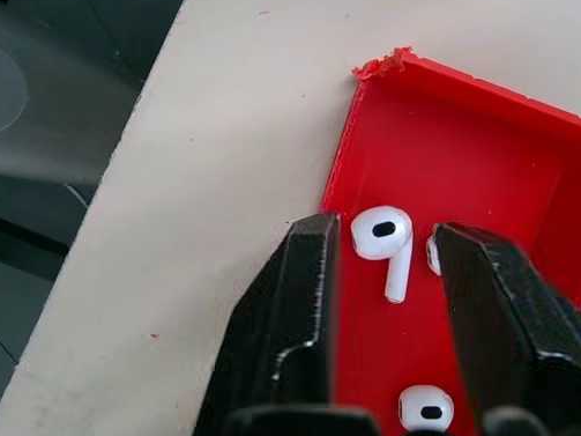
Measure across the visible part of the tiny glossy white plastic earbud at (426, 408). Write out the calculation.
Actual size ≈ 1.7 cm
Endpoints: (399, 408), (453, 408)
Size in pixels = 453 − 399 = 54 px
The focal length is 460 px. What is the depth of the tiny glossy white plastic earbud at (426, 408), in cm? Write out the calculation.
Depth = focal length × actual size / size in pixels = 460 × 1.7 / 54 = 14.5 cm
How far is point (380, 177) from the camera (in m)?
0.136
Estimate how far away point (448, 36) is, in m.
0.133
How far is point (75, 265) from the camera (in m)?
0.133
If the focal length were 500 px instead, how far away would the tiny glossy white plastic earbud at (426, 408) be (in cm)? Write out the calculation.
Depth = focal length × actual size / size in pixels = 500 × 1.7 / 54 = 15.7 cm
